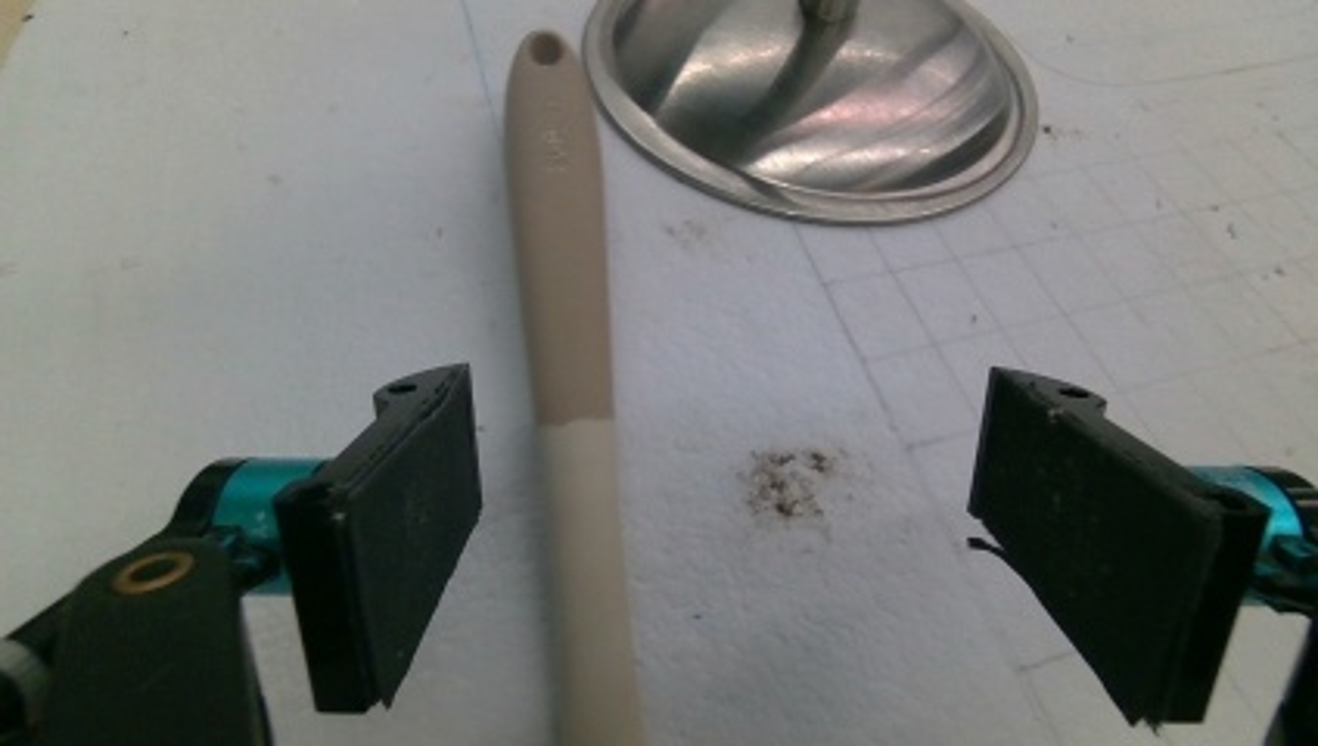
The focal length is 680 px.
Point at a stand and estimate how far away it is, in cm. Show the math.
Location: (815, 104)
Edges: (607, 113), (1036, 113)
Size in pixels = 1036 − 607 = 429 px
Actual size ≈ 13.8 cm
Depth = focal length × actual size ÷ size in pixels = 680 × 13.8 ÷ 429 = 21.9 cm
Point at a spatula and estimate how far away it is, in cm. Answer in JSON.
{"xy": [567, 390], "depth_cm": 14.9}
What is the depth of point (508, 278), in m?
0.168
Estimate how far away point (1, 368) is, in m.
0.145
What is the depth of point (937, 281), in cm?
17.7
